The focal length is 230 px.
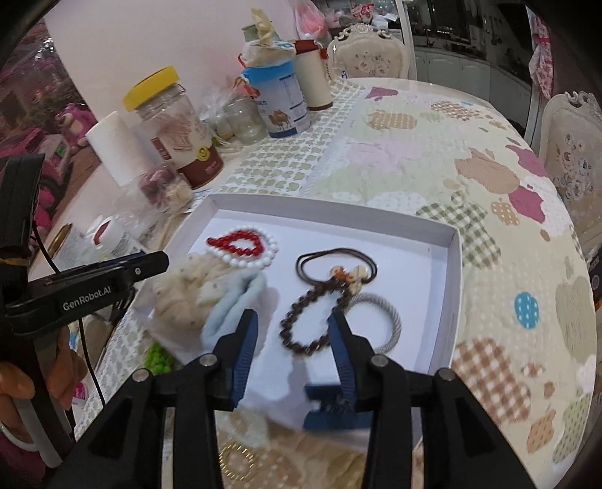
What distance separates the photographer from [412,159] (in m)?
0.300

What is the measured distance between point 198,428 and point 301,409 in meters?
0.146

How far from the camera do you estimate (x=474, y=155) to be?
0.892 feet

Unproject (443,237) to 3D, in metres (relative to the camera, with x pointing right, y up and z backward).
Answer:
(0.157, 0.021, -0.199)

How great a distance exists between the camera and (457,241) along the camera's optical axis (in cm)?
17.9

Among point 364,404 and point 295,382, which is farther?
point 295,382

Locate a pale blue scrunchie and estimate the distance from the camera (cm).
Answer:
(233, 301), 18.8 cm

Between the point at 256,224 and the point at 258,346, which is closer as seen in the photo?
the point at 258,346

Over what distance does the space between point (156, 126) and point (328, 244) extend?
362mm

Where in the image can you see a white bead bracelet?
[260,261]

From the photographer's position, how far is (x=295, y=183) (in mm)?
335

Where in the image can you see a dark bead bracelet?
[305,320]

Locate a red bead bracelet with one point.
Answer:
(237, 243)

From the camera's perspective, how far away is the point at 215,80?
0.504 meters

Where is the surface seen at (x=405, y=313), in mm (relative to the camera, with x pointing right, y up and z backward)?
(103, -50, -186)

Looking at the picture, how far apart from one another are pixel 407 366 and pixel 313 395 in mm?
86

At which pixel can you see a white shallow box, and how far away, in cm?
(453, 286), 16.5 cm

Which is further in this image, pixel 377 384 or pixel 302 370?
pixel 302 370

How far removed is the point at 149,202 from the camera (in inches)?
13.75

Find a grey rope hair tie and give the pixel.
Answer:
(391, 324)

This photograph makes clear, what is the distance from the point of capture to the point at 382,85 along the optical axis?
54.3cm

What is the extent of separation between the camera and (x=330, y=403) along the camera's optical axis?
0.427 ft

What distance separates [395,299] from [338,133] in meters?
0.343
